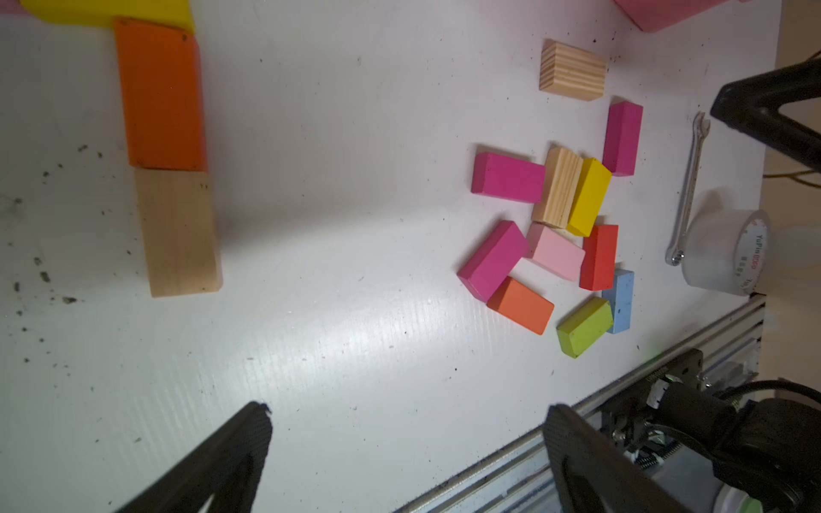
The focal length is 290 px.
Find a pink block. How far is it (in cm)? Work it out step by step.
Position in the image: (503, 248)
Edges: (469, 291), (519, 230)
Span in pixels = sqrt((519 - 469)**2 + (291 - 230)**2) = 79 px
Actual span ~ 6.2 cm
Depth = focal length * actual span / span in pixels = 290 * 6.2 / 79 = 22.8 cm
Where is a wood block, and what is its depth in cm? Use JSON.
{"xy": [175, 204], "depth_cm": 14.2}
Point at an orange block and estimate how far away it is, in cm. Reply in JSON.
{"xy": [158, 52], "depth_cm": 13.2}
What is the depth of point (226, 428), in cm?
7.8
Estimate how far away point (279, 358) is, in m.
0.18
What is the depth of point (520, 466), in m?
0.28
